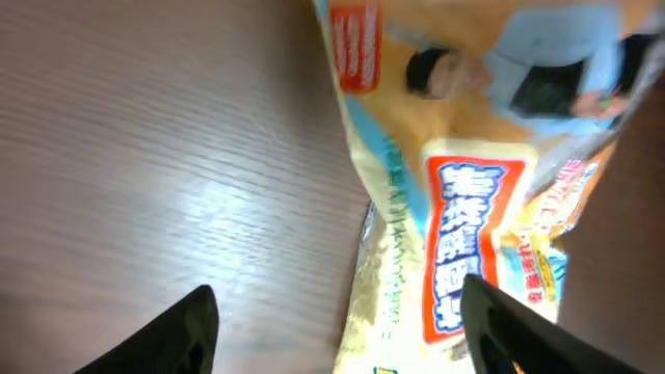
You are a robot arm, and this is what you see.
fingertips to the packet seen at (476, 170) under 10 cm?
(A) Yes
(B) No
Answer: A
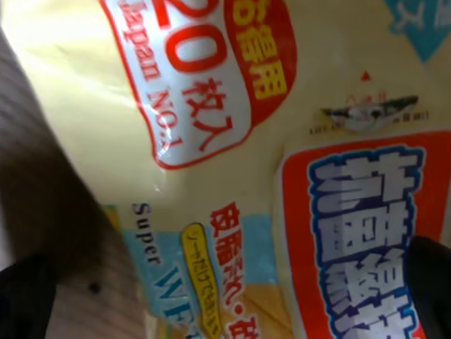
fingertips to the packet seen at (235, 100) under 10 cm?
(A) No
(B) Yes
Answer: B
